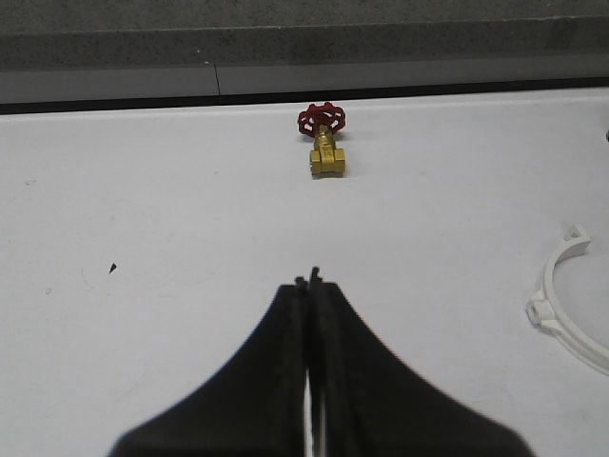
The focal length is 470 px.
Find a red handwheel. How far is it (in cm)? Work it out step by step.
Pixel: (328, 114)
Edges: (298, 122), (345, 116)
Size in pixels = √((345 − 298)² + (122 − 116)²) = 47 px
Real size ≈ 5.0 cm
Distance from the camera = focal length × real size ÷ size in pixels = 470 × 5.0 ÷ 47 = 50.0 cm
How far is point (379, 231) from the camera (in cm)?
42.9
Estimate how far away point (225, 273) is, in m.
0.398
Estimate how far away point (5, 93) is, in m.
0.531
